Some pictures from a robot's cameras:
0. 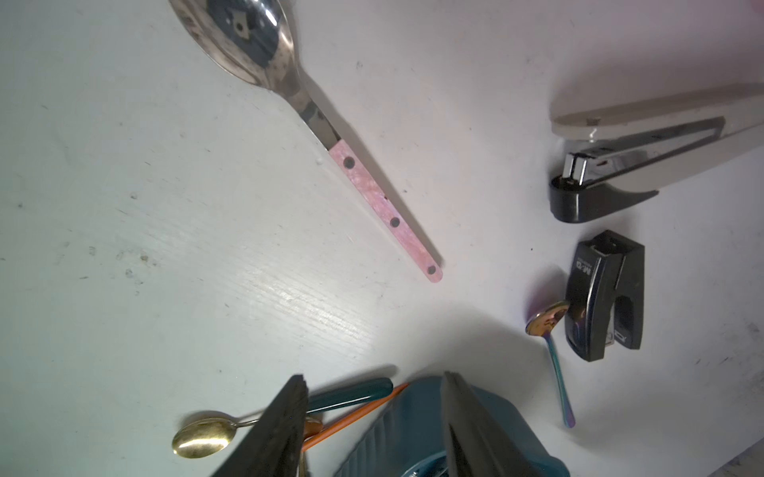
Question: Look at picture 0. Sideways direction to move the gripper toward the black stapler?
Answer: right

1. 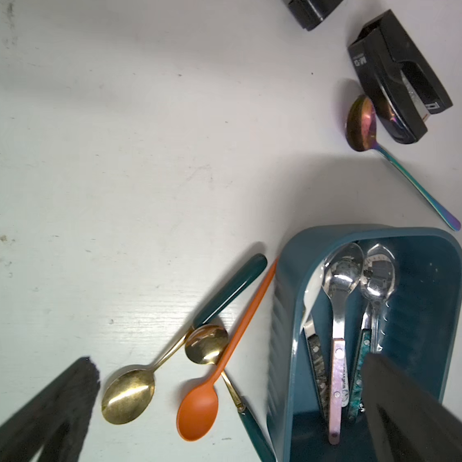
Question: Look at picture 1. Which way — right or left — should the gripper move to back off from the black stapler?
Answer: left

